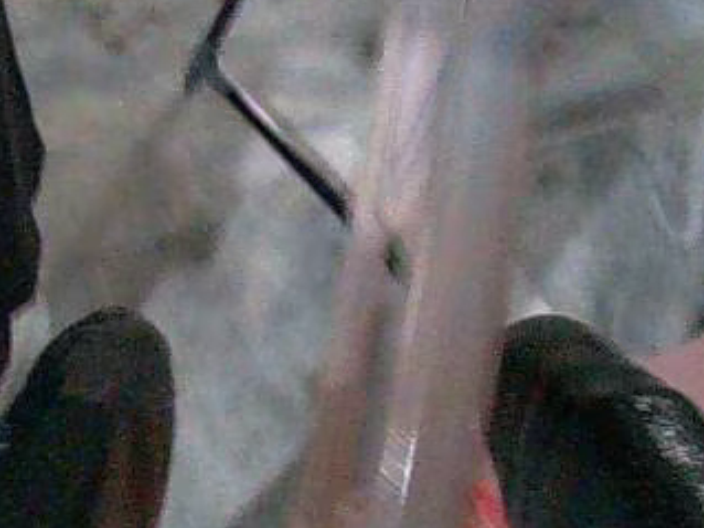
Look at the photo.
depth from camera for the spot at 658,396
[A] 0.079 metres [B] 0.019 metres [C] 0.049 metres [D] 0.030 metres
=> A
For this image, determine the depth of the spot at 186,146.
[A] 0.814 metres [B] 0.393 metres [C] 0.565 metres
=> A
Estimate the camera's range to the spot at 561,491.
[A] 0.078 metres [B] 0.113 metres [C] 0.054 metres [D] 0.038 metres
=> A
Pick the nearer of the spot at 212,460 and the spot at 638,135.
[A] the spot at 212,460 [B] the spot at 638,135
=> A
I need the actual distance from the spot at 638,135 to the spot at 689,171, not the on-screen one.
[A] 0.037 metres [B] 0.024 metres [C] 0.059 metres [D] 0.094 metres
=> C
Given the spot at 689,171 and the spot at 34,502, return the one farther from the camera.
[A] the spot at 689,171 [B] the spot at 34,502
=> A
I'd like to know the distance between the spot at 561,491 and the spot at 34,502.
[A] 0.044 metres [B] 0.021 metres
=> A
